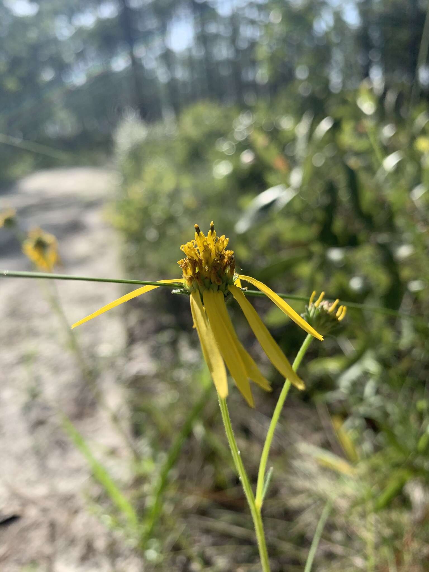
**Question:** Width across the grass blade at [102, 475], please. Use a full sentence.
**Answer:** To fit around the grass blade at [102, 475], the fingers should spread 0.2 in.

**Question:** whats closer to the camera the yellow wildflower at [216, 316] or the grass blade at [102, 475]
Use a full sentence.
**Answer:** Measured from the camera, the closer of the yellow wildflower at [216, 316] and the grass blade at [102, 475] is the yellow wildflower.

**Question:** The length of the yellow ray petal at [226, 343] is what? Use a full sentence.
**Answer:** At its longest, the yellow ray petal at [226, 343] measures roughly 0.9 in.

**Question:** Quick one: depth of the yellow ray petal at [226, 343]? Use a full sentence.
**Answer:** The depth of the yellow ray petal at [226, 343] is 4.5 in.

**Question:** How long would the green stem at [274, 424] be if I held it up to a ruler? Use a full sentence.
**Answer:** The overall length of the green stem at [274, 424] works out to 1.6 in.

**Question:** Depth of the green stem at [274, 424] from the viewer? Use a full sentence.
**Answer:** From the viewpoint of this photo, the green stem at [274, 424] is 5.3 in away.

